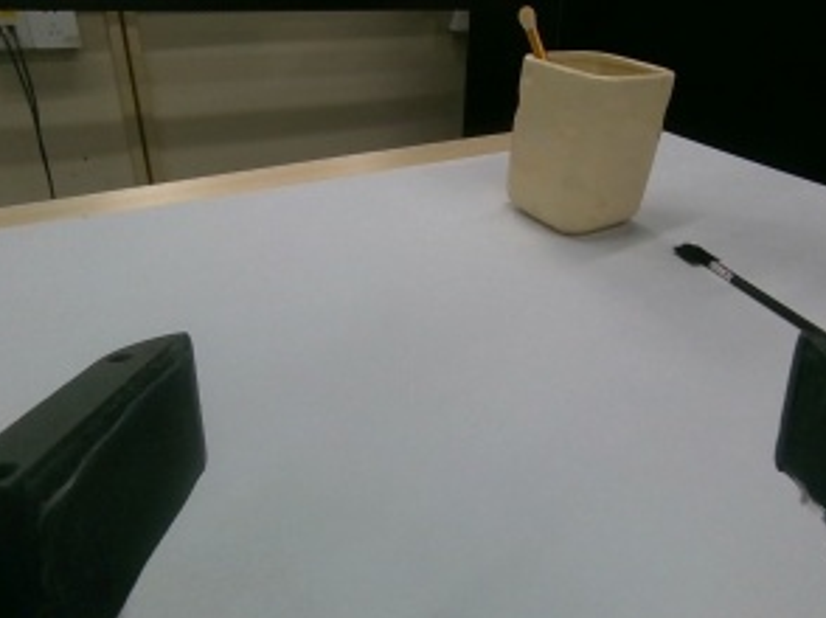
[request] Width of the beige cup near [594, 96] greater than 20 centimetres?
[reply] no
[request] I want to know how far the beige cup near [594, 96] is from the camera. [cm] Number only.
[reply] 38.1
